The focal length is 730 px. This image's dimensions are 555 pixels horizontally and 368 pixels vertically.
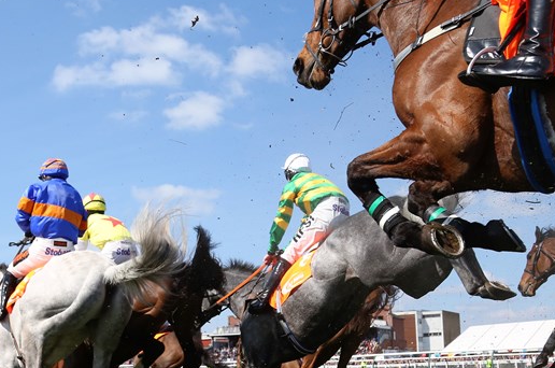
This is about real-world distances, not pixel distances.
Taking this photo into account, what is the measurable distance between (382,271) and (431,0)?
3.05 metres

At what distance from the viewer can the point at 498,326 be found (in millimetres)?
41873

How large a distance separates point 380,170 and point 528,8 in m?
1.36

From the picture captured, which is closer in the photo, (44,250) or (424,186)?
(424,186)

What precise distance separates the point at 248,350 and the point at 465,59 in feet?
15.7

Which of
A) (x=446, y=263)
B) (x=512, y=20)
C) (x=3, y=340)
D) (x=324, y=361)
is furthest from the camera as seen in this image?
(x=324, y=361)

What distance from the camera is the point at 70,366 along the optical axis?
8.41m

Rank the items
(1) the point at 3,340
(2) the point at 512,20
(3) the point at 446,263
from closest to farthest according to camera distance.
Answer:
(2) the point at 512,20
(3) the point at 446,263
(1) the point at 3,340

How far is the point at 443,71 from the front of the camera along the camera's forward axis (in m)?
4.30

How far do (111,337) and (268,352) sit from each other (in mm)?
1660

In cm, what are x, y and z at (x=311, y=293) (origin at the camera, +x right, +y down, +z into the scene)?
(36, 115, 766)

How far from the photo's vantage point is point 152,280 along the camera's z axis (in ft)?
25.0

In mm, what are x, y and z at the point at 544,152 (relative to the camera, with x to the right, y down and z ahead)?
(1440, -172, 3829)

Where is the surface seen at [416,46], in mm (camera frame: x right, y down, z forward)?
(888, -875, 4601)

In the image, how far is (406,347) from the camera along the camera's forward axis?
203ft

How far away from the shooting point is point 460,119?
4.11 m

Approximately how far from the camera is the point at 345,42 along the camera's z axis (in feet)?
18.6

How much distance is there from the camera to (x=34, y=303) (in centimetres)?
717

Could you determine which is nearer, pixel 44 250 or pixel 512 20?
pixel 512 20

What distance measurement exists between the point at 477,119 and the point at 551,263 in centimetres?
923

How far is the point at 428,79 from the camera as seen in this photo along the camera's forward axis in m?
4.35

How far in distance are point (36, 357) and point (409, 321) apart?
61.7m
